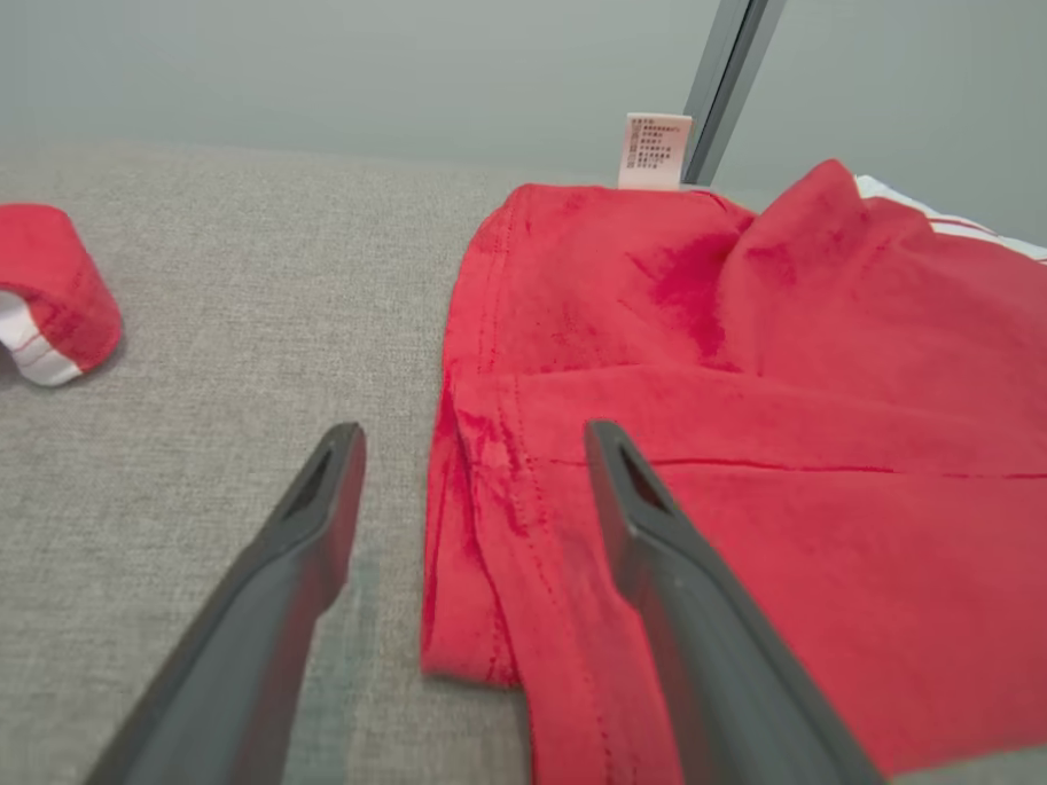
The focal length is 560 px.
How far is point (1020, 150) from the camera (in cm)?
63.0
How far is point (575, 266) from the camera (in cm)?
20.0
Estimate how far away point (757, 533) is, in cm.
13.7
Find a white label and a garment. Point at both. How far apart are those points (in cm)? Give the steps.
White label: at (655, 141), depth ≈ 23.2 cm
Garment: at (997, 500), depth ≈ 15.3 cm
Gap in the image plane ≈ 15.5 cm
Depth gap = 23.2 - 15.3 = 7.9 cm
Total distance = sqrt(gap in the image plane^2 + depth gap^2) = sqrt(15.5^2 + 7.9^2) = 17.4 cm
